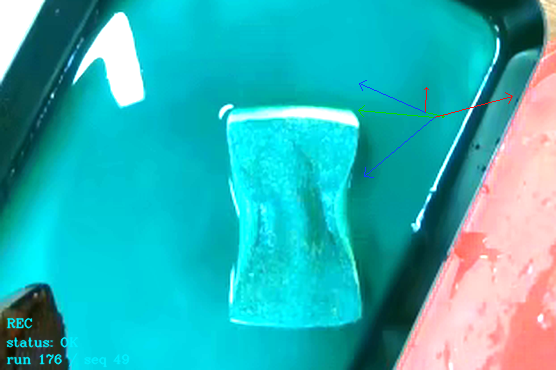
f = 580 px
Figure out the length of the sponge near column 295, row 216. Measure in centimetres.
9.0
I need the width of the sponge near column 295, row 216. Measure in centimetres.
4.5
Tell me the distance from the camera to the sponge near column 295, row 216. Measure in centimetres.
24.0
